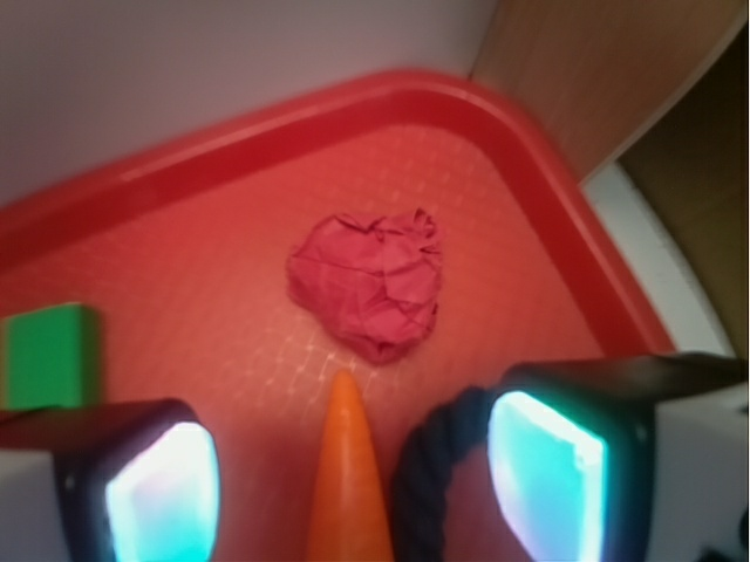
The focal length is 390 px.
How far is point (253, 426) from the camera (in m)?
0.13
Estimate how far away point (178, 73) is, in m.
0.13
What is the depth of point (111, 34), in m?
0.11
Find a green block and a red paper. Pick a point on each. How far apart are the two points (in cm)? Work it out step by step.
Green block: pixel (47, 353), depth ≈ 12.5 cm
Red paper: pixel (370, 279), depth ≈ 10.7 cm
Gap across the image ≈ 11.2 cm
Depth gap = 12.5 - 10.7 = 1.8 cm
Straight-line distance = sqrt(gap across the image^2 + depth gap^2) = sqrt(11.2^2 + 1.8^2) = 11.3 cm
